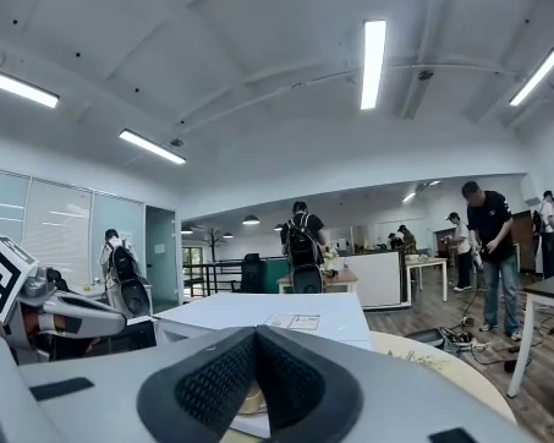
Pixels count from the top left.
Q: How far back from the lens is the point at (297,284)?
A: The point at (297,284) sits about 190 centimeters away.
Q: What's the camera depth reading for the point at (388,197)?
A: Roughly 573 centimeters from the viewpoint.
Q: what depth is the point at (153,283) at
A: I'd say 408 centimeters.
